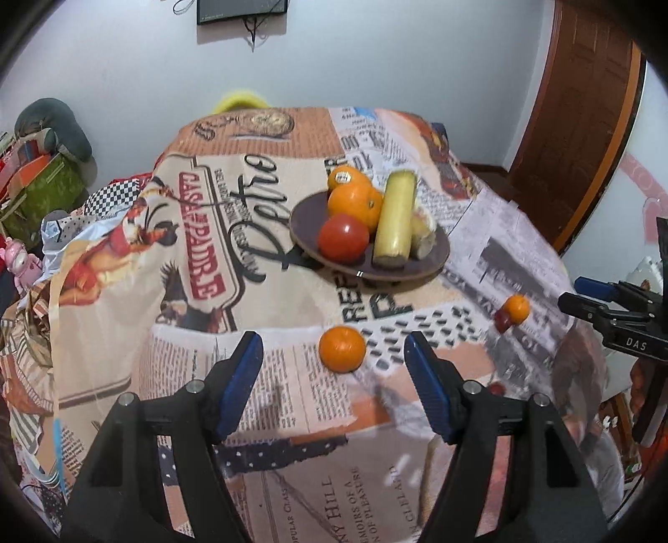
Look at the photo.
### Please work out how wide the red tomato at x=344, y=234 is.
roughly 4.5 centimeters

### Depth estimate for the red tomato at x=344, y=234, please.
roughly 23.3 centimeters

### What depth does the camera see the fruit plate at?
roughly 31.1 centimeters

